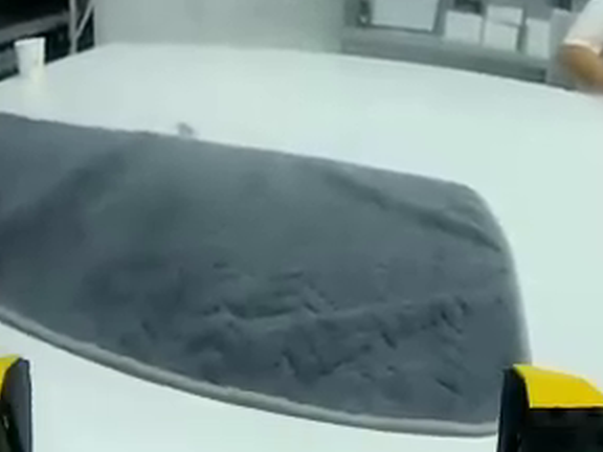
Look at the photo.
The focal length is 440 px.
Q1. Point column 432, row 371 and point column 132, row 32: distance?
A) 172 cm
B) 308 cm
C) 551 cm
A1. B) 308 cm

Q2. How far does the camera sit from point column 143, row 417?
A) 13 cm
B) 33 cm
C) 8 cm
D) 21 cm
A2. D) 21 cm

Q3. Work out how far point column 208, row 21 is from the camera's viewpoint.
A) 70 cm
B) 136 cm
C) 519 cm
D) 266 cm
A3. D) 266 cm

